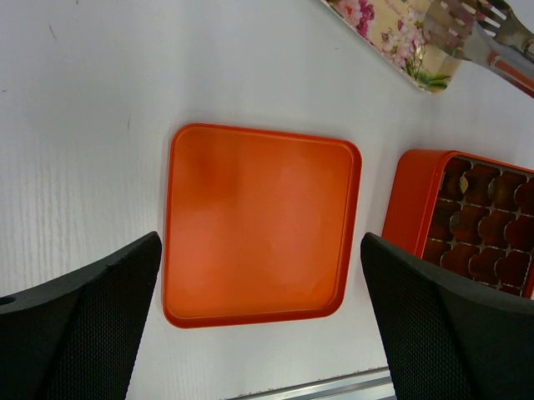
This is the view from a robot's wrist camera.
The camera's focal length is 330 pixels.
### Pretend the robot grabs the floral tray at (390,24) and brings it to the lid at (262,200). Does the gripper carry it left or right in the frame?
left

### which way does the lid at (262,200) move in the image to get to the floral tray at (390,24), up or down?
up

